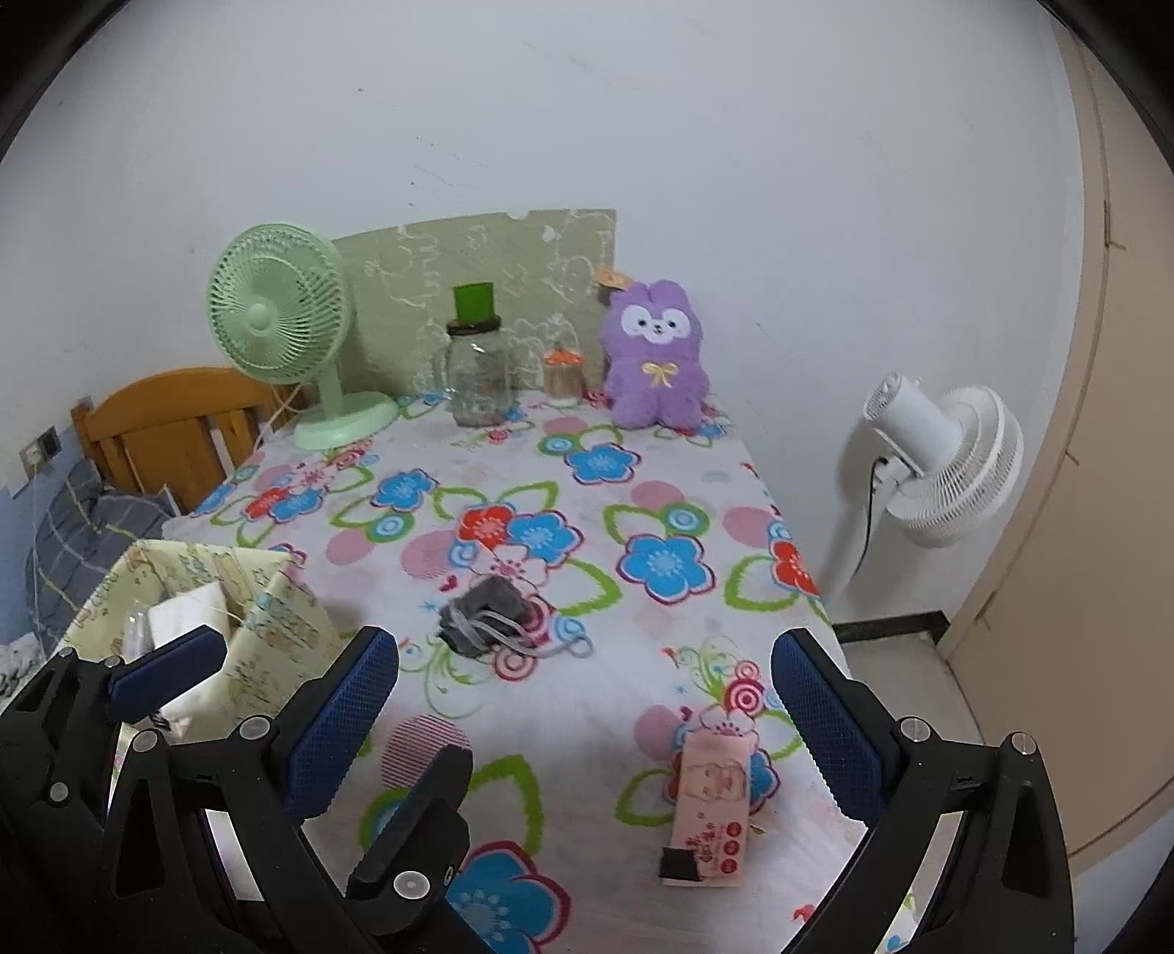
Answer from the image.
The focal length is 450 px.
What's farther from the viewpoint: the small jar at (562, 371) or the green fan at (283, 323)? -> The small jar, I'd say.
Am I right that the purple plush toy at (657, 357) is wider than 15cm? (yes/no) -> No.
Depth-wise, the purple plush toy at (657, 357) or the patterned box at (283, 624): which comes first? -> The patterned box is closer to the camera.
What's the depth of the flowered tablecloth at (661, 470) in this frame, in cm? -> Somewhere near 48.5cm.
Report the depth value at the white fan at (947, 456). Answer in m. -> The camera is 0.512m from the white fan at (947, 456).
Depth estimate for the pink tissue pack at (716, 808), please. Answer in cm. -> That's 19.1cm.
